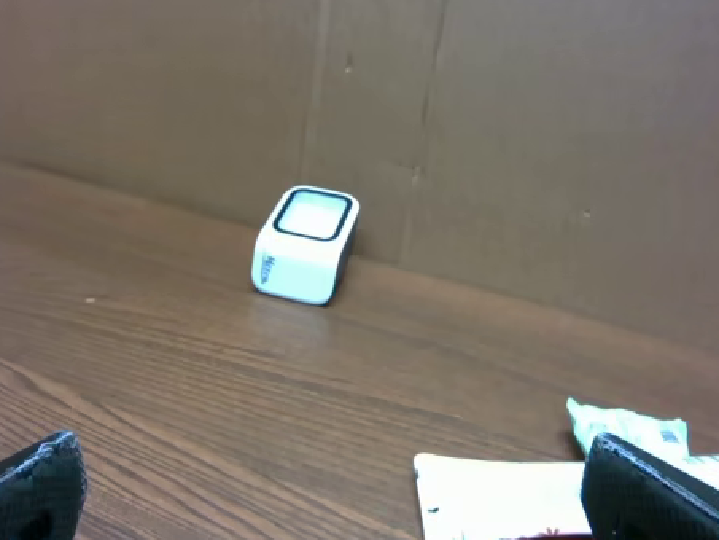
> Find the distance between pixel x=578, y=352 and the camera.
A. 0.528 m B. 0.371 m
A
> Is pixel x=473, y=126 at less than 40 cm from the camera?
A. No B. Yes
A
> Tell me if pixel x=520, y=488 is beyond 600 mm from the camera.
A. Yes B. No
B
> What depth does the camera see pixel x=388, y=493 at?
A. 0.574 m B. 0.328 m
B
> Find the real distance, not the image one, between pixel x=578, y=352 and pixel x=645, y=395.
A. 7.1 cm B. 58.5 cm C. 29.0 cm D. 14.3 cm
A
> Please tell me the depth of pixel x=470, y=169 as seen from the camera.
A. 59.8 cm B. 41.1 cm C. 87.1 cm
A
